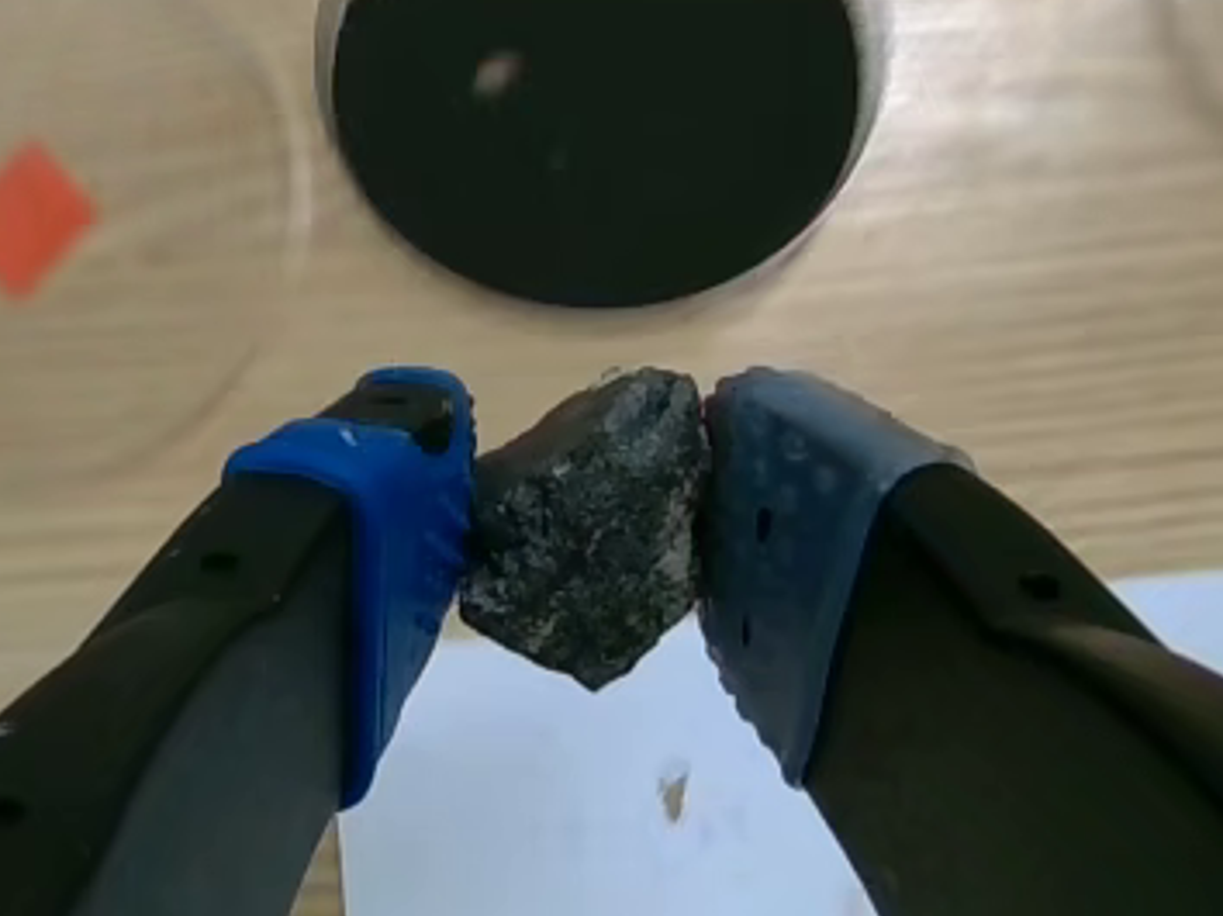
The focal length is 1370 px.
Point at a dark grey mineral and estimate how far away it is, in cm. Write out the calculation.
Pixel: (582, 527)
Endpoints: (566, 676), (606, 378)
Size in pixels = sqrt((606 - 566)^2 + (676 - 378)^2) = 301 px
True size ≈ 3.2 cm
Depth = focal length * true size / size in pixels = 1370 * 3.2 / 301 = 14.6 cm
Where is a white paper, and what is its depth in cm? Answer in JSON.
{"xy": [699, 907], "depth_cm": 19.6}
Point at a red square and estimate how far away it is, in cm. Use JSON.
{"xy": [22, 212], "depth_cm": 21.7}
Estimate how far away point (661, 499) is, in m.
0.137
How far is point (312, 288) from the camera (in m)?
0.212
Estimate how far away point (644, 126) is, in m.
0.209
